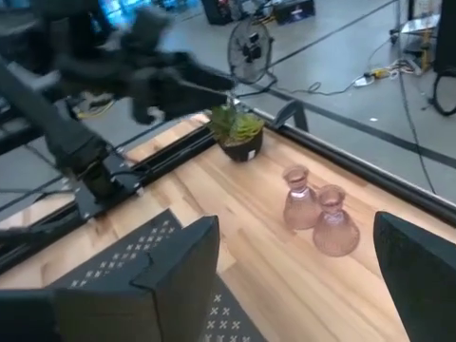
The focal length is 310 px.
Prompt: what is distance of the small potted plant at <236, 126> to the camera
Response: 62.2 cm

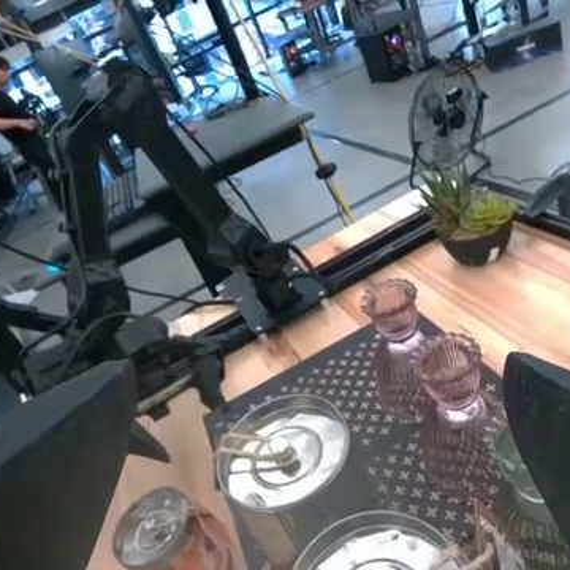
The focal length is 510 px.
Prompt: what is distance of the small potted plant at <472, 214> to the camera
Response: 69.5 cm

